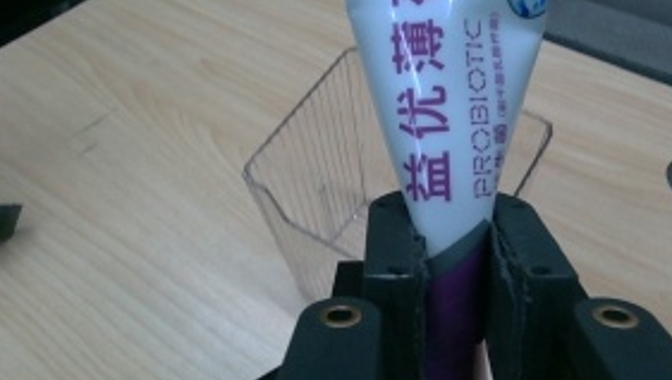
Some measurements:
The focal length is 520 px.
Where along the depth axis is pixel 536,230, counting from the camera? Reply in plain English.
=> Roughly 82 mm from the viewpoint.
How far does the camera sit from the tube at 446,94? Reply in plain English.
=> Somewhere near 76 mm.
How far does pixel 92,340 lie from the point of view of this shot? Reply in plain English.
=> 308 mm, roughly.
Depth of pixel 469,20 from the viewer? Reply in plain English.
=> Depth: 74 mm.
Pixel 161,321 and pixel 491,27: which one is nearer to the camera? Reply in plain English.
=> Looks like pixel 491,27.
Let me check the distance from pixel 536,230 to the tube at 446,94. Reply in plain English.
=> Best guess: 27 mm.
